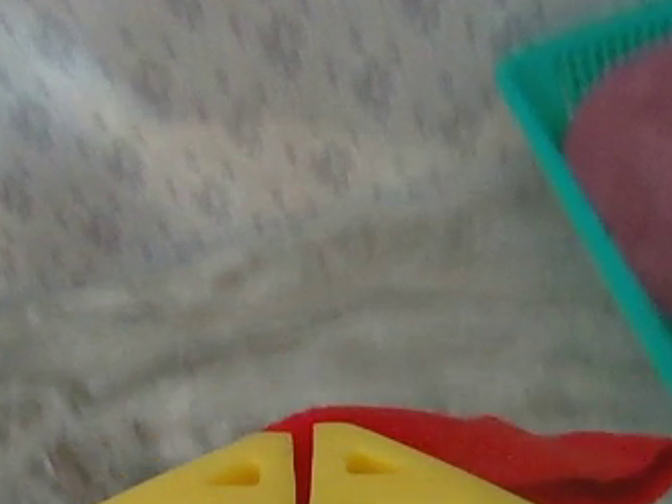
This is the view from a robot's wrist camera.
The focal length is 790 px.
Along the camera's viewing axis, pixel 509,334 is 55.2 cm out.
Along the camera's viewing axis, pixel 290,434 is 9.1 cm out.
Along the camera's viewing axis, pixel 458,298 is 59.1 cm out.
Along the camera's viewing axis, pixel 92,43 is 61.5 cm out.
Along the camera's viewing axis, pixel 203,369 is 62.0 cm out.
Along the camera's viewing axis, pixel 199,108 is 65.8 cm out.
